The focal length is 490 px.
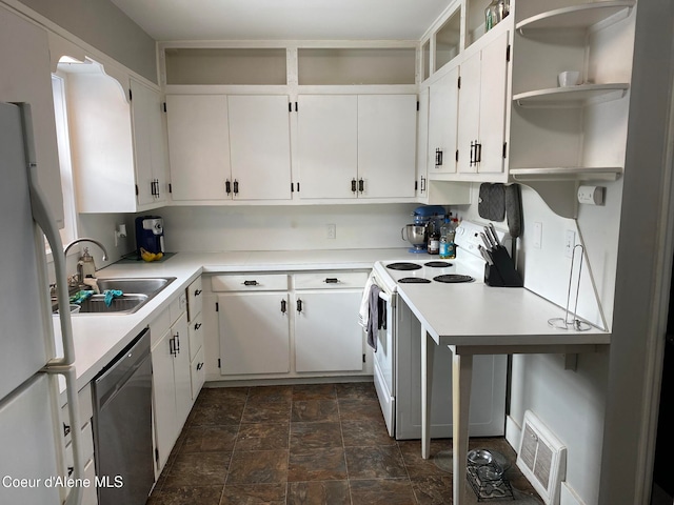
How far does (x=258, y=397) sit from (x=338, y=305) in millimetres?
840

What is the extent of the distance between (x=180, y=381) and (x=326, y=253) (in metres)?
1.48

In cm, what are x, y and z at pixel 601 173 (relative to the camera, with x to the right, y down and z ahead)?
(97, -29, 180)

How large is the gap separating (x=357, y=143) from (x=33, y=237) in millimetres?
2735

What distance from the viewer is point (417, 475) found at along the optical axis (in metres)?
2.49

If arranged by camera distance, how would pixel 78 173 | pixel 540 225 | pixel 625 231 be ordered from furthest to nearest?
1. pixel 78 173
2. pixel 540 225
3. pixel 625 231

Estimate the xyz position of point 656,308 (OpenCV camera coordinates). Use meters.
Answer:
(1.11, 0.20, 1.70)

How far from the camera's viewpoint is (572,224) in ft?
6.79

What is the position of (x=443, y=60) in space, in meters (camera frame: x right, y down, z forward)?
(0.72, -1.30, 3.31)

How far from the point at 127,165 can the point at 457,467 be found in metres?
2.41

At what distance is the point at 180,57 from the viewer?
364 centimetres

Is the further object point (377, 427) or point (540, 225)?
point (377, 427)

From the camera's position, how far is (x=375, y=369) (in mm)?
3375

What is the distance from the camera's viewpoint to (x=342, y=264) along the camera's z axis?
3.39m

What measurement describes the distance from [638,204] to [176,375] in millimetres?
2333

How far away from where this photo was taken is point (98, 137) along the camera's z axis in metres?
2.89

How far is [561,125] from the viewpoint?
2.00 meters

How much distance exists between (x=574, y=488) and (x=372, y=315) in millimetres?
1350

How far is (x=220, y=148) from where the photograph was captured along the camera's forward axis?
3525mm

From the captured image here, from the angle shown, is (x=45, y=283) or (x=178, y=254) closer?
(x=45, y=283)

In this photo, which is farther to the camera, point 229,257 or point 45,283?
point 229,257

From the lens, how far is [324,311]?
342cm

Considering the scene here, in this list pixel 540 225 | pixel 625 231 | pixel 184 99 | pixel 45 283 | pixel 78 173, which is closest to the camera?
pixel 45 283
